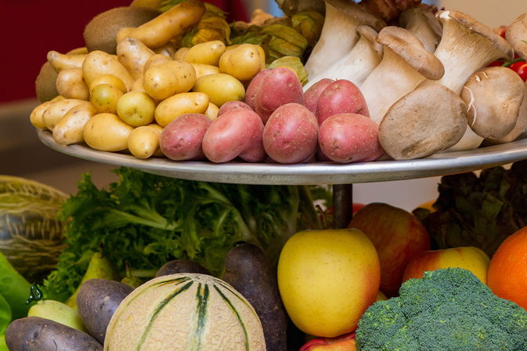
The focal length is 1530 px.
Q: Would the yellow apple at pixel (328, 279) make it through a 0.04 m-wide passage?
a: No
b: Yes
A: a
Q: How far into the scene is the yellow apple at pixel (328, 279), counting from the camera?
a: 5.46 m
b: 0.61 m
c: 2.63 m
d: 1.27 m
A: d
